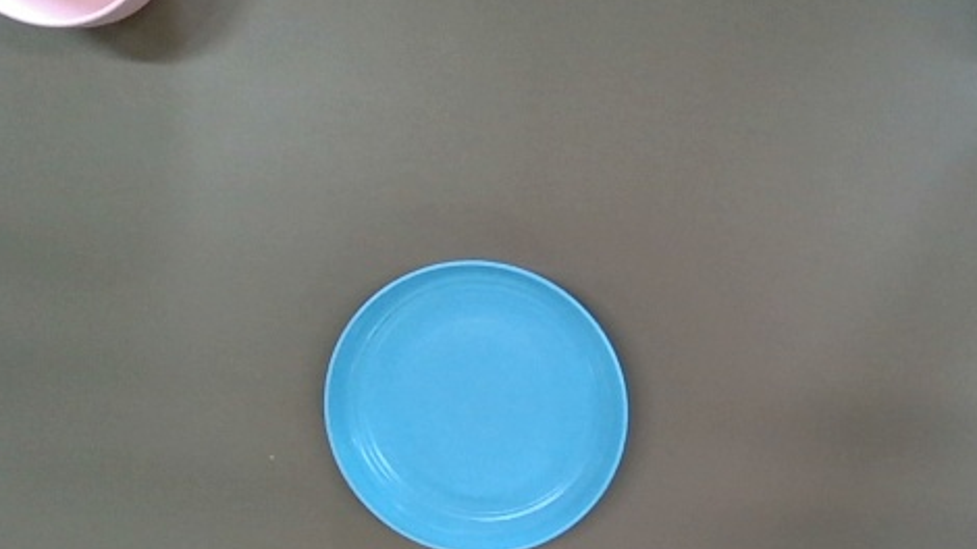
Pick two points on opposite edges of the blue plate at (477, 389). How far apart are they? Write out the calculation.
True size ~ 20.0 cm
Edge pixels: (325, 408), (626, 408)
Size in the image = 626 - 325 = 301 px
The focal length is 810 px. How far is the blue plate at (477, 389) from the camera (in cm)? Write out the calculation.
Depth = focal length * true size / size in the image = 810 * 20.0 / 301 = 53.8 cm
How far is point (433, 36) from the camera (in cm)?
49.8
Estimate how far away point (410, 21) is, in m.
0.50
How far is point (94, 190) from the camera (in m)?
0.52
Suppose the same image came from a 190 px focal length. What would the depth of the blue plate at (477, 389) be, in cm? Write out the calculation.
Depth = focal length * true size / size in the image = 190 * 20.0 / 301 = 12.6 cm
